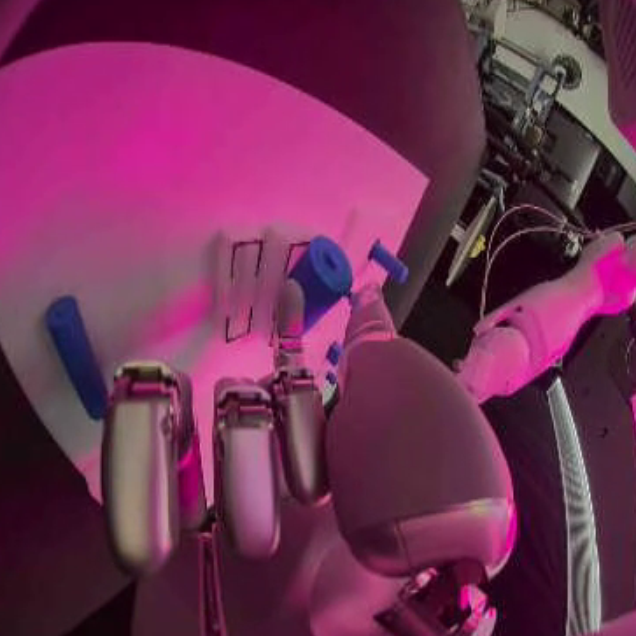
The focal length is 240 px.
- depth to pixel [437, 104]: 204 mm
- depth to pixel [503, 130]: 414 mm
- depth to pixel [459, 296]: 2134 mm
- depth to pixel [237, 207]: 118 mm
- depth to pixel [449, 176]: 347 mm
